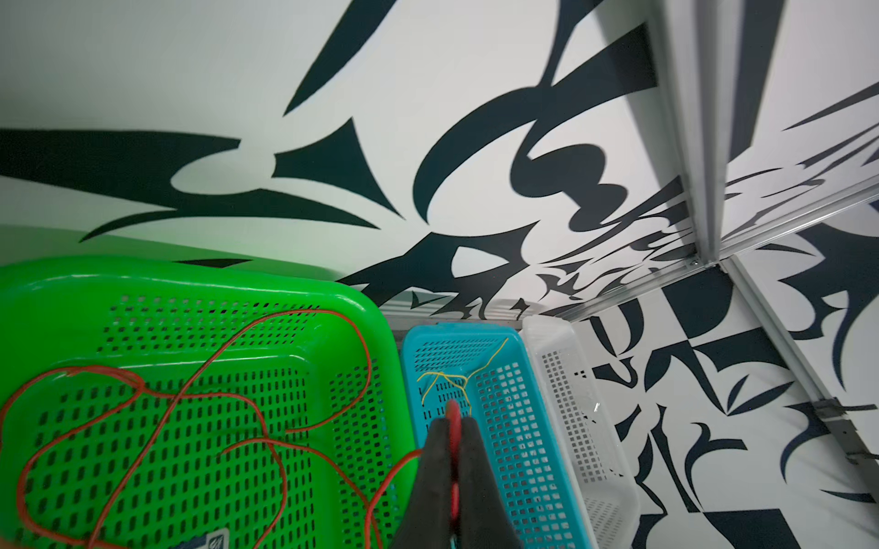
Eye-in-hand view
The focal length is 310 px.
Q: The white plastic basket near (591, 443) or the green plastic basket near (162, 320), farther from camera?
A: white plastic basket
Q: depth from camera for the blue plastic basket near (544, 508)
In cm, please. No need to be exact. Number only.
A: 44
